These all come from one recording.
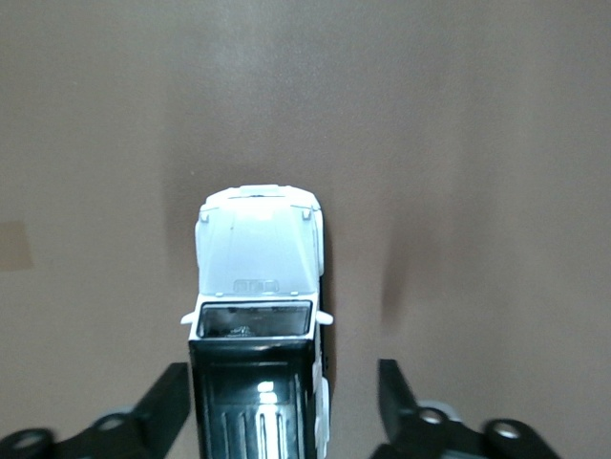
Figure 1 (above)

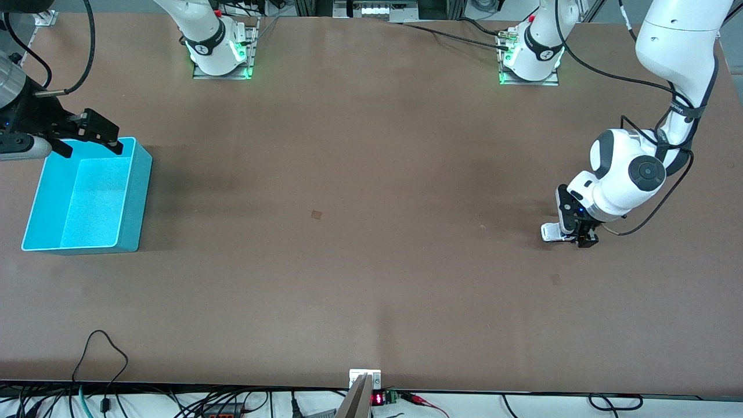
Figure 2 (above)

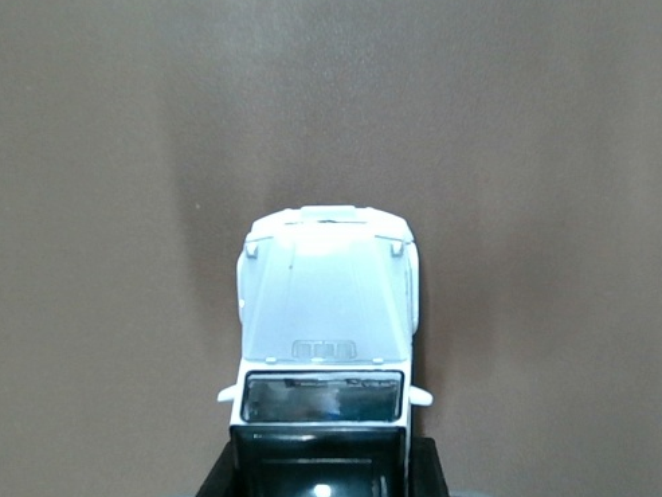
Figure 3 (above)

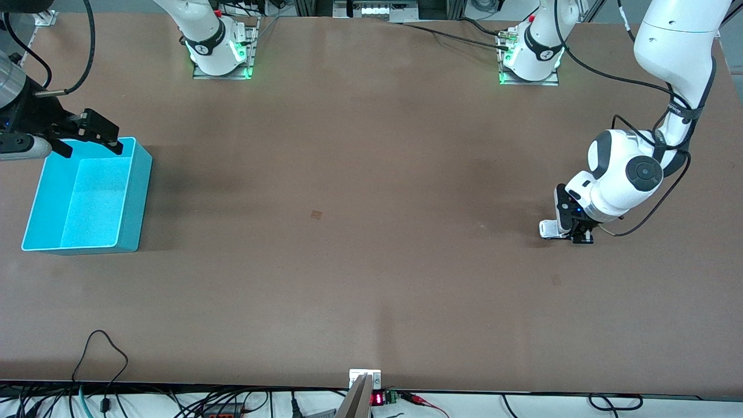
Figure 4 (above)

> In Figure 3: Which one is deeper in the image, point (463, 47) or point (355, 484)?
point (463, 47)
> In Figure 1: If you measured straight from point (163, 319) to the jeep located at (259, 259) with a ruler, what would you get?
2.8 inches
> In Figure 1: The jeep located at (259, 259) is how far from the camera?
5.5 inches
